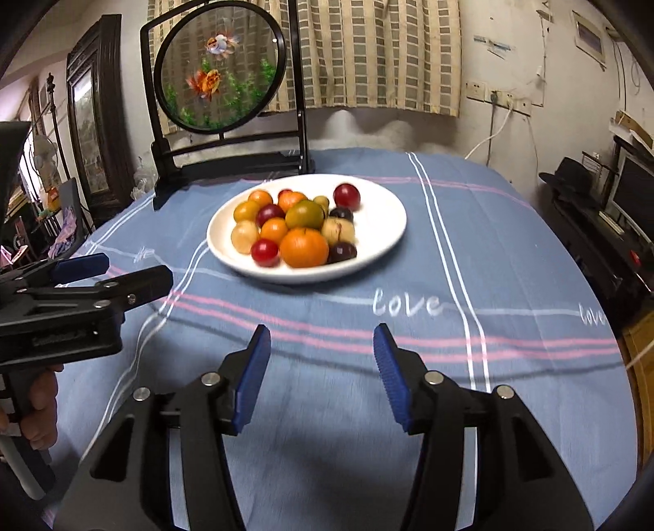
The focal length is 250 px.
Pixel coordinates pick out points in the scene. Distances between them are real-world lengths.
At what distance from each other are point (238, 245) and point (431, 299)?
0.216 metres

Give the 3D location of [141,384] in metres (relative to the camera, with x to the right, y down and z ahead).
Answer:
(-0.167, 0.108, 0.166)

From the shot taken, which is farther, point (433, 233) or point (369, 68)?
point (369, 68)

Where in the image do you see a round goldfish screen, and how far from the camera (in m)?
[219,70], 0.338 m

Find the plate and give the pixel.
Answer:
(388, 228)

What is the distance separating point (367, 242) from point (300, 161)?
22.5 cm

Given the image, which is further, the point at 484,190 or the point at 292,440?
the point at 484,190

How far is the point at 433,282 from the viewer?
0.240m

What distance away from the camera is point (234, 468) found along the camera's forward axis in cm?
12.2

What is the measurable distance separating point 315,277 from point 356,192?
0.170 m

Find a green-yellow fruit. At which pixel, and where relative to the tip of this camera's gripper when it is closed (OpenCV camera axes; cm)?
(304, 214), offset (-2.2, -9.2, 13.4)

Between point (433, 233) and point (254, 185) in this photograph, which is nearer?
point (433, 233)

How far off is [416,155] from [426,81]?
1.569 ft

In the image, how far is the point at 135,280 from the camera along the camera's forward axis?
0.103 meters

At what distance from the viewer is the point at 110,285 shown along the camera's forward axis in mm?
85

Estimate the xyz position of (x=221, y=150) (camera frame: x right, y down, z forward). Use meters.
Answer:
(-0.522, -0.591, 1.109)

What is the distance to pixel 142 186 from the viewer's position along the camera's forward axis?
1.113 meters

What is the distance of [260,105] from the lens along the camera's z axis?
384 mm

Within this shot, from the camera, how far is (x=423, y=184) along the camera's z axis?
39.7 centimetres

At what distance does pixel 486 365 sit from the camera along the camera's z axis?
0.160 m
